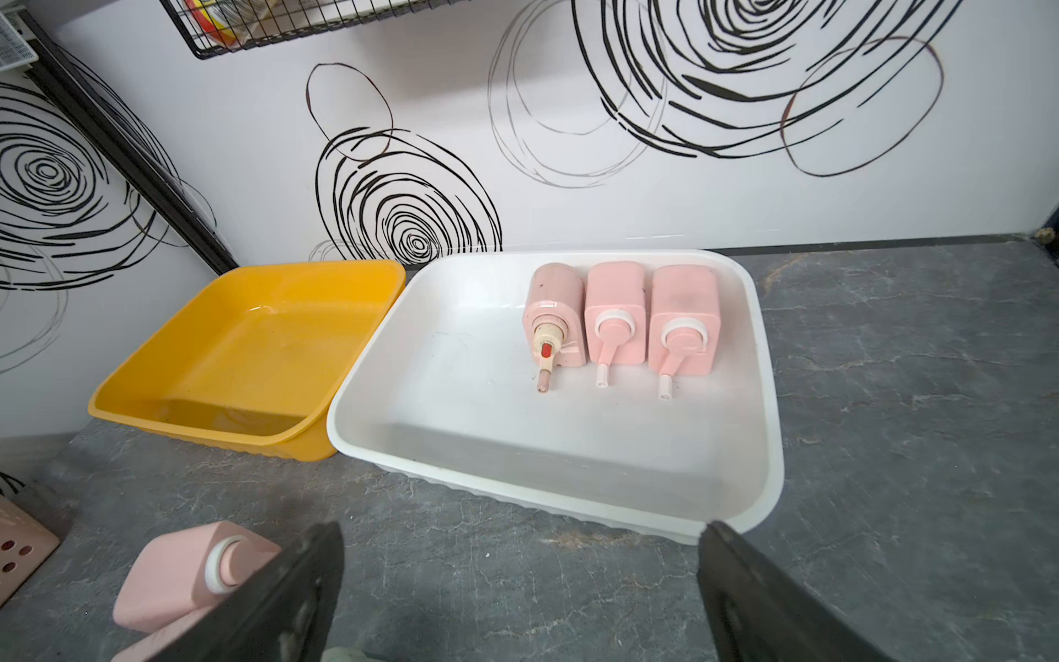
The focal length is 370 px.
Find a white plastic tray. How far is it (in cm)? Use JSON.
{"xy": [612, 456], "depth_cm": 31.9}
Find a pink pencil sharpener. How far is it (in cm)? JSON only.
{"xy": [553, 320], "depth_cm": 33.2}
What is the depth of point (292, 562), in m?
0.08
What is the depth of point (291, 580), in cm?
7.5
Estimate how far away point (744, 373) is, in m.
0.29
